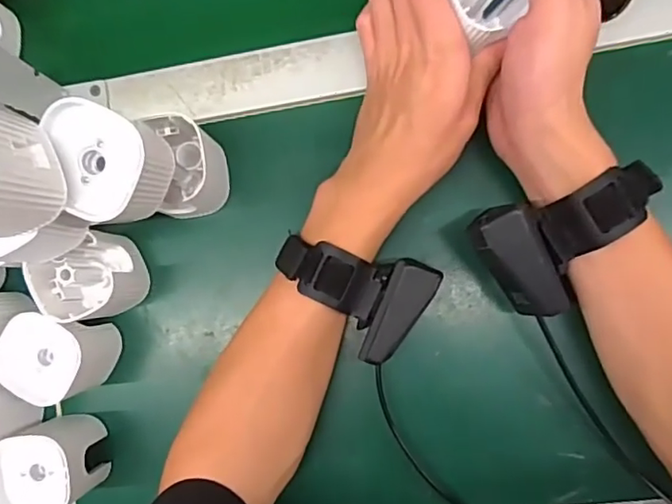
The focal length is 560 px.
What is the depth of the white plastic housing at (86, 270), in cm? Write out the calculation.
Opposite edges: (37, 306), (141, 253)
Physical size ≈ 7.9 cm
Apparent size = √((141 - 37)² + (306 - 253)²) = 117 px
Distance from the camera = focal length × physical size / apparent size = 560 × 7.9 / 117 = 37.8 cm
